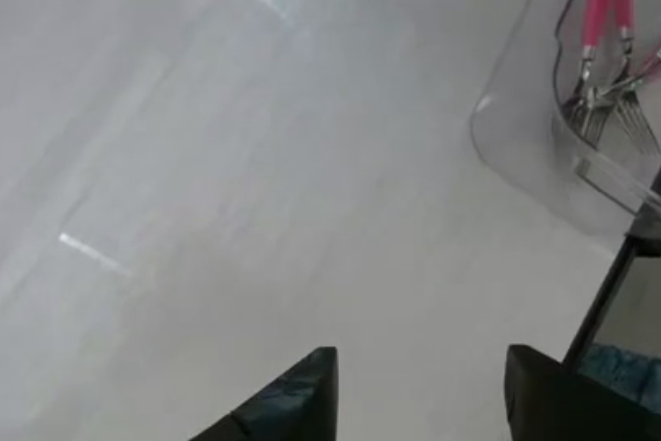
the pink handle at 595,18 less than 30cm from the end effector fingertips no
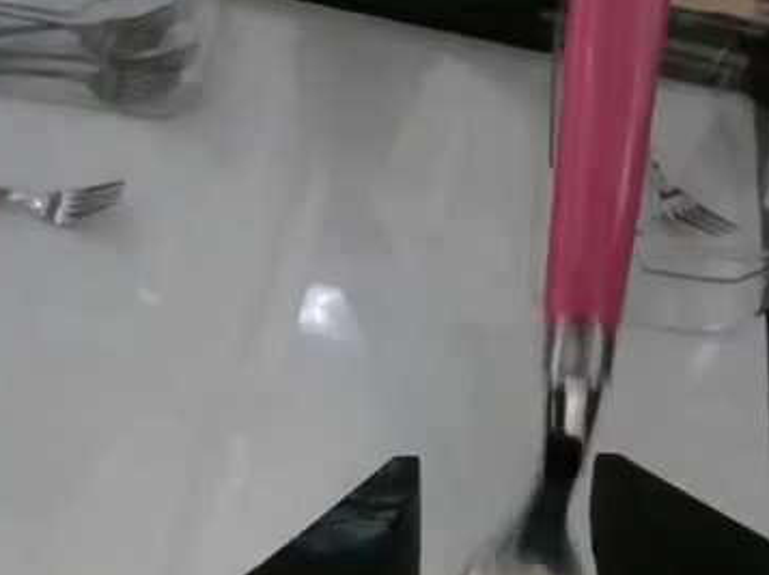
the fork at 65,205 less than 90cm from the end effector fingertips yes
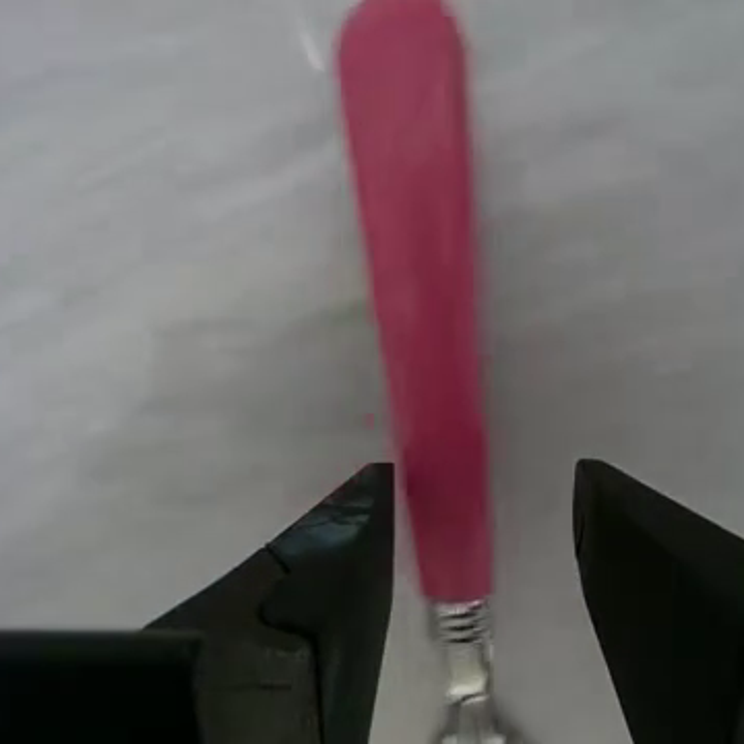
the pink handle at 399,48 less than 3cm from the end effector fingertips no
